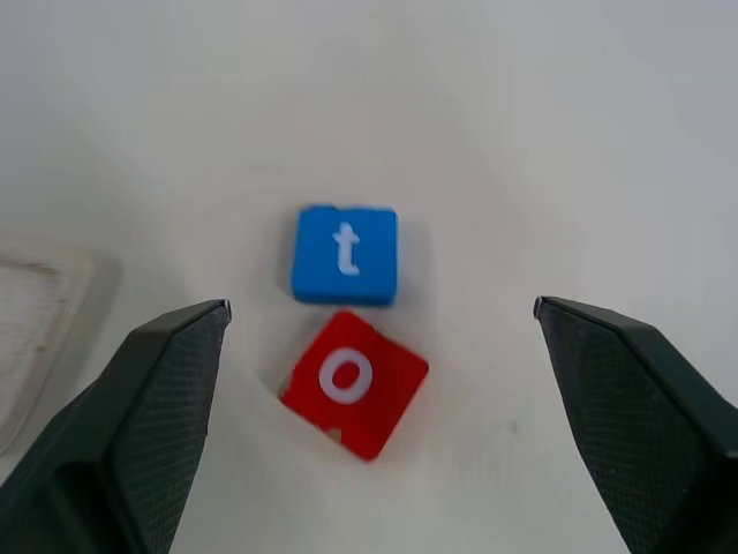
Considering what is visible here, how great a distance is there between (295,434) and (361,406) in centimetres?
2.0

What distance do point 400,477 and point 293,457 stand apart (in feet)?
0.096

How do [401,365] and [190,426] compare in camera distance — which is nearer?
[190,426]

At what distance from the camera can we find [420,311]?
144 millimetres

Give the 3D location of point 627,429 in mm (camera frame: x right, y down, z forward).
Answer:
(42, 24, 71)

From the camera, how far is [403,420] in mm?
129

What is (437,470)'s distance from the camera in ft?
0.406

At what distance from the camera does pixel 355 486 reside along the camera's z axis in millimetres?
121

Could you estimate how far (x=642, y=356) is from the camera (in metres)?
0.069

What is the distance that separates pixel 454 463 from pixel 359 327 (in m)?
0.047

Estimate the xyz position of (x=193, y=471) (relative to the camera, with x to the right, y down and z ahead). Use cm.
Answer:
(-3.0, 3.5, 8.0)

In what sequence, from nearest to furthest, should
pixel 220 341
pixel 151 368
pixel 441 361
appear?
1. pixel 151 368
2. pixel 220 341
3. pixel 441 361

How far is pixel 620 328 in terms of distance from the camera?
7.5cm

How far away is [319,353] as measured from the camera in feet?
0.437

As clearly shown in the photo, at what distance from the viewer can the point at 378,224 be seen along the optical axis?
5.76 inches

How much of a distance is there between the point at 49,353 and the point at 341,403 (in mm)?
86

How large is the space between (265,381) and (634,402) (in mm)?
94

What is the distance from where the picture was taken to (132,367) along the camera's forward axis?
67mm

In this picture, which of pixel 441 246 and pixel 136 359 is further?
pixel 441 246

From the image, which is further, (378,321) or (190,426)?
(378,321)

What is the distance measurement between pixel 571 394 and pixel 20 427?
14.3 cm

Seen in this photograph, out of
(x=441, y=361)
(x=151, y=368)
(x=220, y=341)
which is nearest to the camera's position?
(x=151, y=368)

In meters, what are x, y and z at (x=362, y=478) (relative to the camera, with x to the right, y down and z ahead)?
(0.000, 0.054, 0.122)
